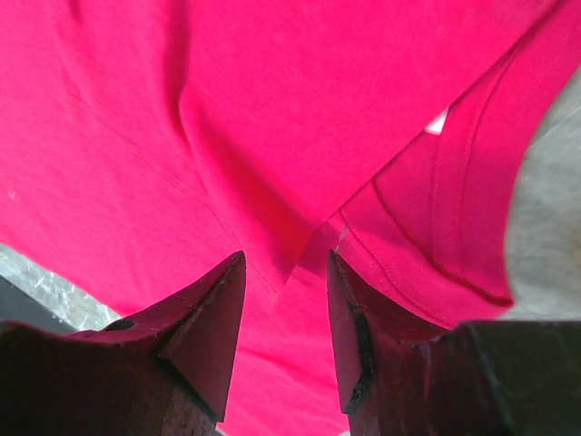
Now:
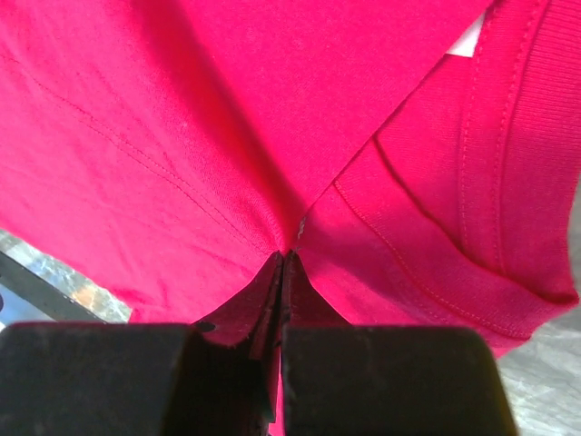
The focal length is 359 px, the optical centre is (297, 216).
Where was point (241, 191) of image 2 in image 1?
[268, 215]
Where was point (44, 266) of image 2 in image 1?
[40, 284]
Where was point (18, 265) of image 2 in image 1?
[8, 283]
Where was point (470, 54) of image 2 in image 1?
[439, 132]
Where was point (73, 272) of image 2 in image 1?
[71, 290]
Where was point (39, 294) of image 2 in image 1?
[23, 314]
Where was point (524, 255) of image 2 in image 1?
[476, 269]
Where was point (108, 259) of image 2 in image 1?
[118, 275]
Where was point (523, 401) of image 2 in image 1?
hidden
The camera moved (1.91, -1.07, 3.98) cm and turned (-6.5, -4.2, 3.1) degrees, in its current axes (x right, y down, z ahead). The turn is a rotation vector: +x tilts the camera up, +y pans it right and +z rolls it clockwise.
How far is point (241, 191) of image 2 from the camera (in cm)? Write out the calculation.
In image 1: (268, 215)
Lens distortion: small
With the camera's turn undone = (268, 215) rotated by (6.5, 4.2, -3.1) degrees = (293, 175)
Disparity in x = 293 − 241 = 52 px
Pixels from centre = 293 − 297 = -4 px
Depth = (focal length × move right − pixels from centre × move ahead) / disparity = (359 × 1.91 − (-4) × 3.98) / 52 = (685.69 − (-15.92)) / 52 = 701.61 / 52 = 13.5 cm
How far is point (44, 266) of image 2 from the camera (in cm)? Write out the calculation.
In image 1: (40, 284)
Lens distortion: small
With the camera's turn undone = (40, 284) rotated by (6.5, 4.2, -3.1) degrees = (84, 253)
Disparity in x = 84 − 44 = 40 px
Pixels from centre = 84 − 297 = -213 px
Depth = (focal length × move right − pixels from centre × move ahead) / disparity = (359 × 1.91 − (-213) × 3.98) / 40 = (685.69 − (-847.74)) / 40 = 1533.43 / 40 = 38.3 cm
